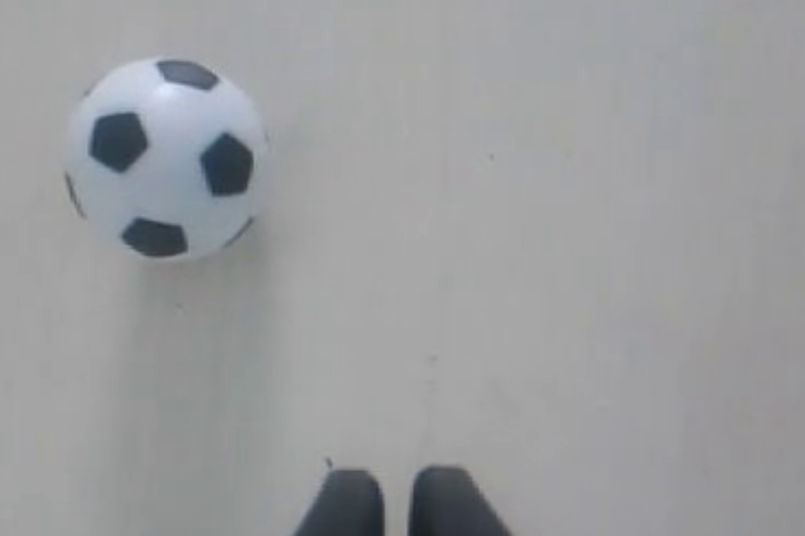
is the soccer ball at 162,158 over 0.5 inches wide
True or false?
true
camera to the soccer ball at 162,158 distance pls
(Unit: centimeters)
approximately 16.9 centimeters
